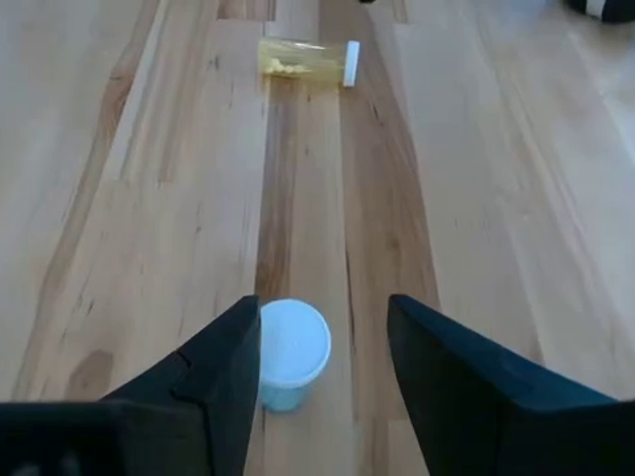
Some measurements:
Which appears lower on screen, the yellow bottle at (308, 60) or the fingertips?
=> The fingertips are lower in the picture.
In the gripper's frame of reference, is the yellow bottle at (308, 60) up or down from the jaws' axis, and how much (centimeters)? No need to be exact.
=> Go 7 centimeters up.
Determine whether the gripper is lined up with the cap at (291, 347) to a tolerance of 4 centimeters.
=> yes
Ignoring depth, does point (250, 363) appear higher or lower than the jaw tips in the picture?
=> In the picture, point (250, 363) appears lower than the jaw tips.
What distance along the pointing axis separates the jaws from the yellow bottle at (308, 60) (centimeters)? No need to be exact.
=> 21 centimeters forward.
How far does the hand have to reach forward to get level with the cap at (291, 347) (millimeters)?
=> That'd be 13 millimeters.
